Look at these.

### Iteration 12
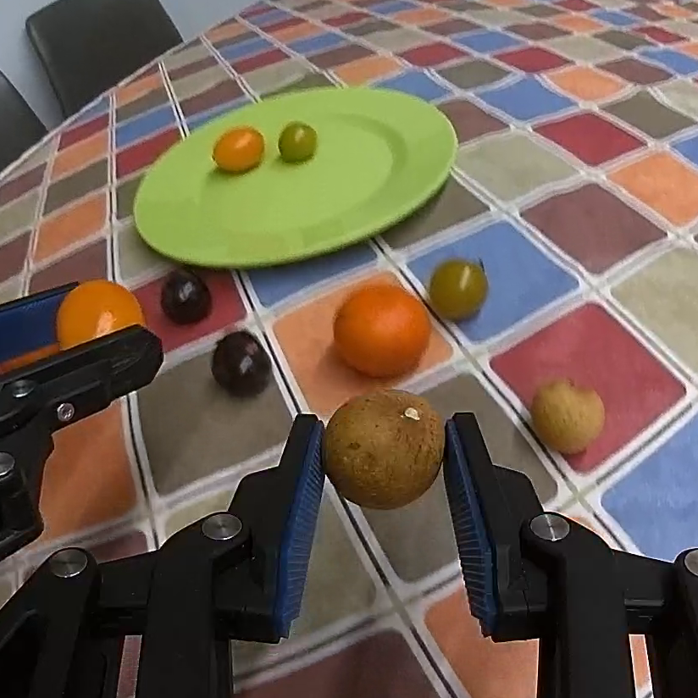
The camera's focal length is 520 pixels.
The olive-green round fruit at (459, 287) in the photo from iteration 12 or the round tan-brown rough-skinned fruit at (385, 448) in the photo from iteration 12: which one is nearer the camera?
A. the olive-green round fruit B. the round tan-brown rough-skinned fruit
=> B

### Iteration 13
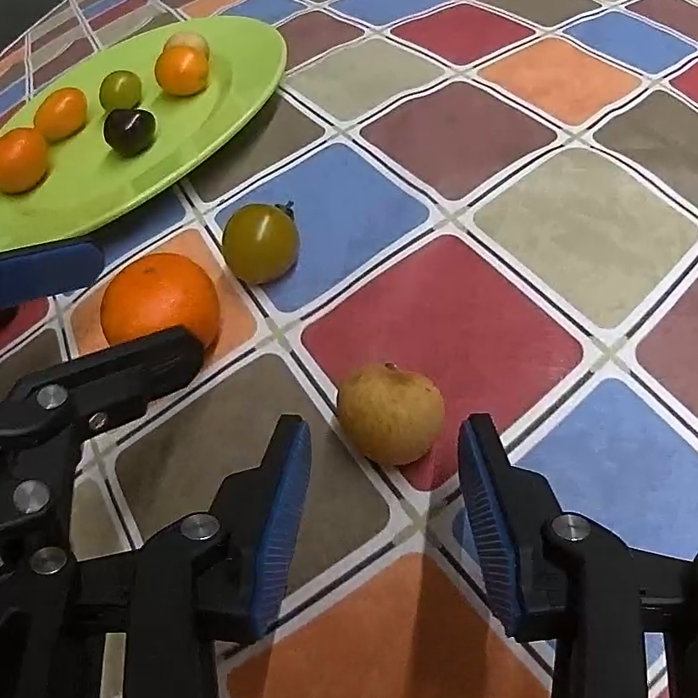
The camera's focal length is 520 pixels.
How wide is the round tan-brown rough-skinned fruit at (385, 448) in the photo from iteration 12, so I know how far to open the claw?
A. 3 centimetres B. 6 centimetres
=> A
